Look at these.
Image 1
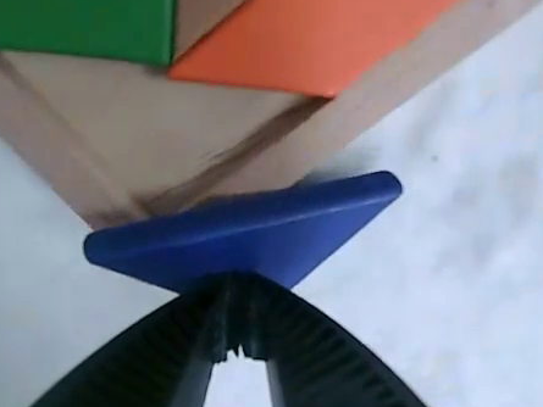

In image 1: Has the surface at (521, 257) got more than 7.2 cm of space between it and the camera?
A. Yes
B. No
A

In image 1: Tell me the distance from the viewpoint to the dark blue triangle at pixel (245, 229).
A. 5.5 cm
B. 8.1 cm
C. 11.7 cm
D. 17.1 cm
C

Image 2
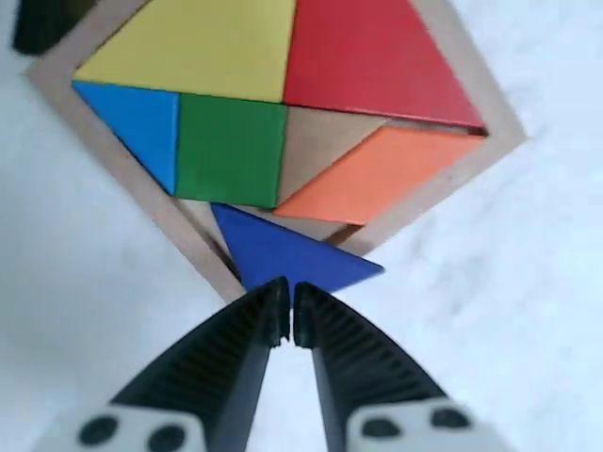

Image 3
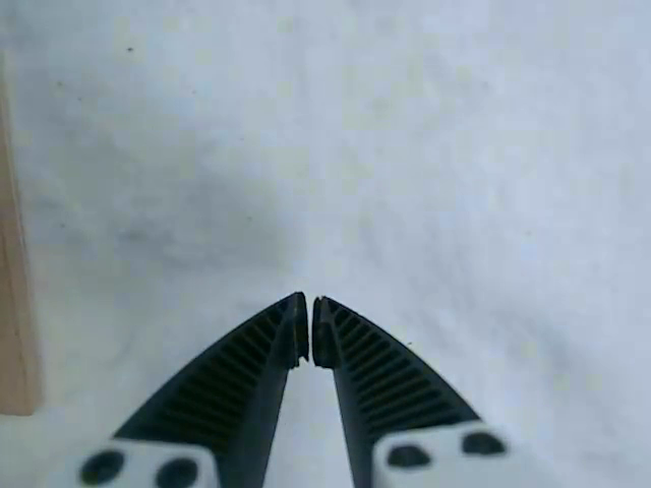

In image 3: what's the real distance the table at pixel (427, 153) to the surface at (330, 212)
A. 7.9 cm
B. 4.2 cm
B

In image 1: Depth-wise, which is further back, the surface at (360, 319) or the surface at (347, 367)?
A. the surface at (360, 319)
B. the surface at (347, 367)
A

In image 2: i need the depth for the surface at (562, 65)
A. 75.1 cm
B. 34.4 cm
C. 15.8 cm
C

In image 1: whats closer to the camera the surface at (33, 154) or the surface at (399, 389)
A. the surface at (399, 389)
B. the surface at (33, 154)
A

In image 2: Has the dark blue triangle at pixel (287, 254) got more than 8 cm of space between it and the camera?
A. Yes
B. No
A

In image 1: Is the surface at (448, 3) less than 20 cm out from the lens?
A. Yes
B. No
A

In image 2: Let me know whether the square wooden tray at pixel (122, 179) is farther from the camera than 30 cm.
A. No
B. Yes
A

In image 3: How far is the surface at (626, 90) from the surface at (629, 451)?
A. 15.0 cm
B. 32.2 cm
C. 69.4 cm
A

